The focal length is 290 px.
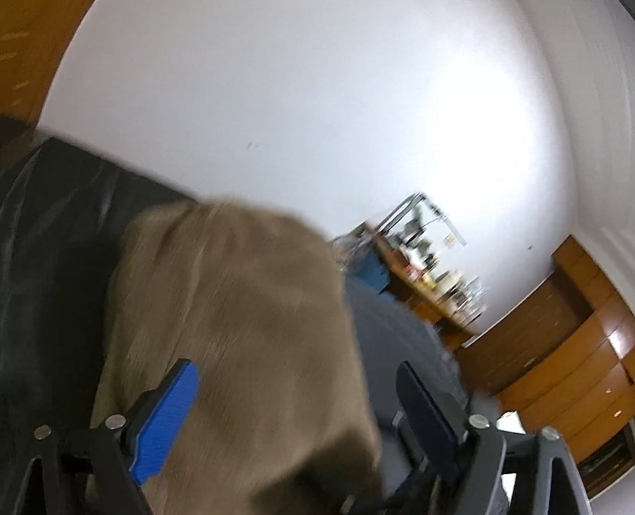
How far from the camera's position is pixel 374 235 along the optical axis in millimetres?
1996

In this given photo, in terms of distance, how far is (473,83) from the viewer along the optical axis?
151.0 centimetres

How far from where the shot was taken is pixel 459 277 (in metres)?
2.515

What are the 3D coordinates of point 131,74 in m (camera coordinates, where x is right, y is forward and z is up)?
(-0.981, 1.072, 1.040)

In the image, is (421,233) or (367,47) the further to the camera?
(421,233)

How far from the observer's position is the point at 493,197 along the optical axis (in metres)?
2.167

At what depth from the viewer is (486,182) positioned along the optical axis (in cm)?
205.4

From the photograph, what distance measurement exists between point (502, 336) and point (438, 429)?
4344 mm

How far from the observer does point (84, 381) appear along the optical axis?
151 mm

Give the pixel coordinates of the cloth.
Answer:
[232,330]

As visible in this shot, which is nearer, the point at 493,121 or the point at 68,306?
the point at 68,306

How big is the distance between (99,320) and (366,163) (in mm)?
1797

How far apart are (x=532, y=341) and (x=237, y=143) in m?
4.151

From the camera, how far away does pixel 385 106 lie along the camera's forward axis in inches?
61.26

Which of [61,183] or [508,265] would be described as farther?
[508,265]

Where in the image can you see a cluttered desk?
[433, 274]

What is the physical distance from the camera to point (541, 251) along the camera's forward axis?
2.882 metres

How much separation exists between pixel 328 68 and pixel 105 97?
127.5 cm

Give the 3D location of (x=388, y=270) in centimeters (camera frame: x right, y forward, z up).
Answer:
(47.2, 184.9, -8.2)
